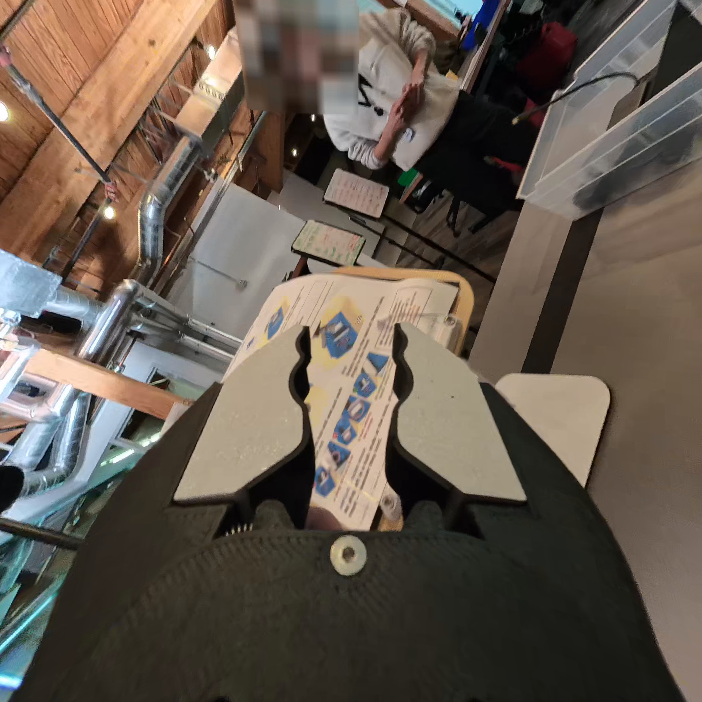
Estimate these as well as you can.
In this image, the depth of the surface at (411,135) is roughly 1.4 m.
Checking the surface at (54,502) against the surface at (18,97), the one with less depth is the surface at (18,97).
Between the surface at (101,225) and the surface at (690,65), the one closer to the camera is the surface at (690,65).
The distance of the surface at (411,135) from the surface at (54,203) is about 2.8 m.
